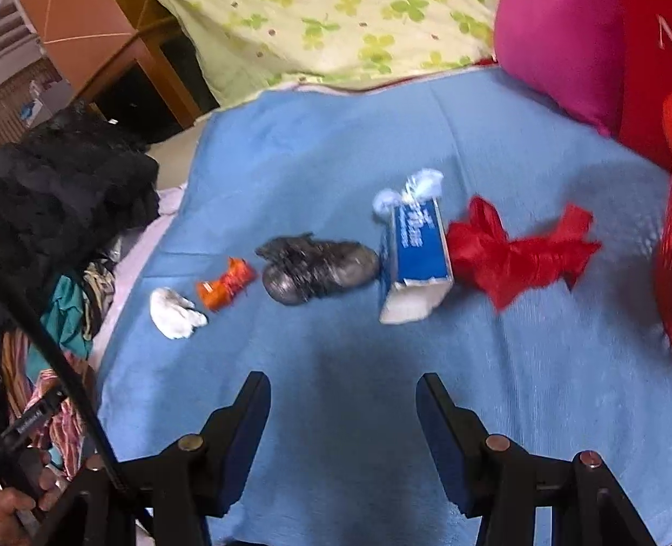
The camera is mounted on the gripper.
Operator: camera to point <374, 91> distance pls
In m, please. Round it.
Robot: 0.67 metres
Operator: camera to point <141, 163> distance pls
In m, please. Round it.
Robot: 0.68 metres
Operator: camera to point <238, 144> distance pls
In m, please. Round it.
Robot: 0.63 metres
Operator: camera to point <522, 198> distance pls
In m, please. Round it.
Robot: 0.29 metres
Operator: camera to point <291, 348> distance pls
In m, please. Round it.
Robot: 0.29 metres
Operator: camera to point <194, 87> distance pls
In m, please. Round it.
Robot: 0.91 metres
